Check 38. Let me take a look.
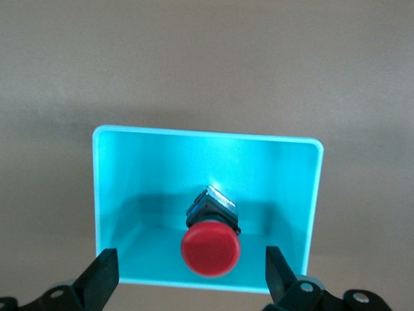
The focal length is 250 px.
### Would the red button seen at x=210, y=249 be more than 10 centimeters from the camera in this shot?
Yes.

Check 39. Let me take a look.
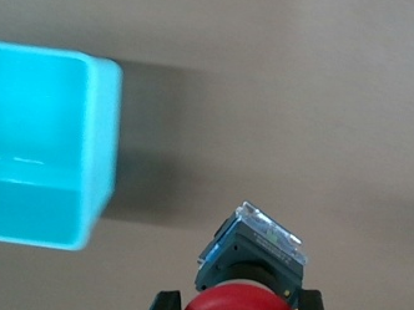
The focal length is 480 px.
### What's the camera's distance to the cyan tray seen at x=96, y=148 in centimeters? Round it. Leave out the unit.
28

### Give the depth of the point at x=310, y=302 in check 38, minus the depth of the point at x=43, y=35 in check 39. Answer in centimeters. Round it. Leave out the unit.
-23

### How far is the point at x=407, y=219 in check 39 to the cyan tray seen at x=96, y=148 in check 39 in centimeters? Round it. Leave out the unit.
21

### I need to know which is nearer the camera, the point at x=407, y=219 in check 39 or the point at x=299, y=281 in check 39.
point at x=299, y=281 in check 39

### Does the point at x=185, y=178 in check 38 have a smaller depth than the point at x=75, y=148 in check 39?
Yes.

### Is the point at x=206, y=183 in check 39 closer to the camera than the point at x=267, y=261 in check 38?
No.

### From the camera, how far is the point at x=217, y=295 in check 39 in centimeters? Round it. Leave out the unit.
14

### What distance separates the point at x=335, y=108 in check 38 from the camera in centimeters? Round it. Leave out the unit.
22

